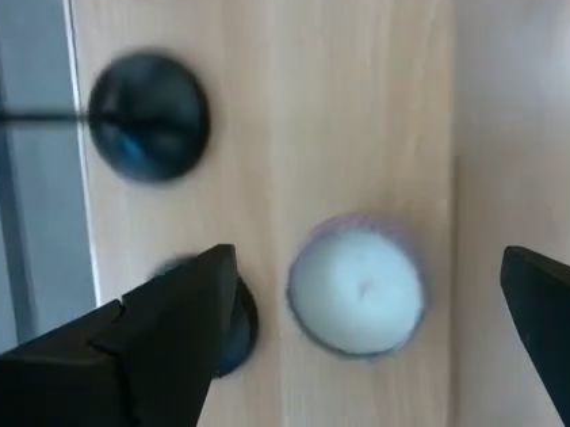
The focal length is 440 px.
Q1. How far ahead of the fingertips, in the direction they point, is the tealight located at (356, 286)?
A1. Roughly 6.7 cm ahead of the tips.

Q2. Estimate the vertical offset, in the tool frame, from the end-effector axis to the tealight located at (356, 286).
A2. Shift 5.0 cm down.

